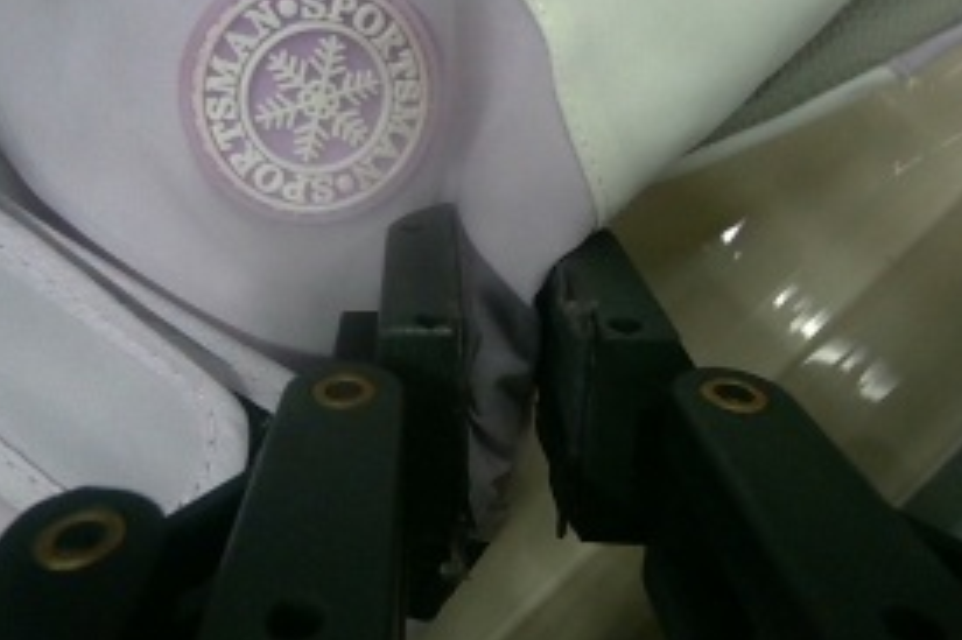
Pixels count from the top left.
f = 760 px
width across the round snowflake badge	2.9cm.
